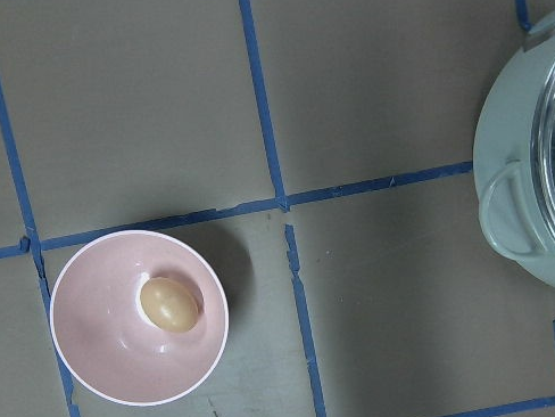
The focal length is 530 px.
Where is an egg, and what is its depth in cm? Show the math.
Position in the image: (168, 303)
Opposite edges: (140, 290), (197, 319)
Size in the image = sqrt((197 - 140)^2 + (319 - 290)^2) = 64 px
True size ≈ 5.7 cm
Depth = focal length * true size / size in the image = 530 * 5.7 / 64 = 47.2 cm
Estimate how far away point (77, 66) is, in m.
0.479
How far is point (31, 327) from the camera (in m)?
0.509
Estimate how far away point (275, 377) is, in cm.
51.2
